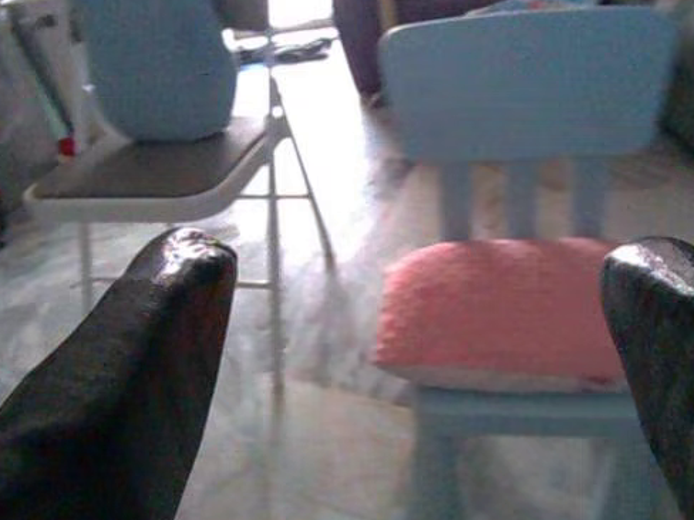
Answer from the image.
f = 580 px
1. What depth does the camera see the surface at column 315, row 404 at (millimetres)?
1054 mm
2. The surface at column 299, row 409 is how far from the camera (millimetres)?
1050 mm
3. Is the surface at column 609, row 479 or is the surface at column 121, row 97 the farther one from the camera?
the surface at column 121, row 97
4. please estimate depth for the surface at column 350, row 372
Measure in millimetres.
1100 mm
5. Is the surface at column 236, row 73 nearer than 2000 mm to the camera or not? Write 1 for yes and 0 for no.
1
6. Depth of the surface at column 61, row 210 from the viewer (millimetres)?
950 mm
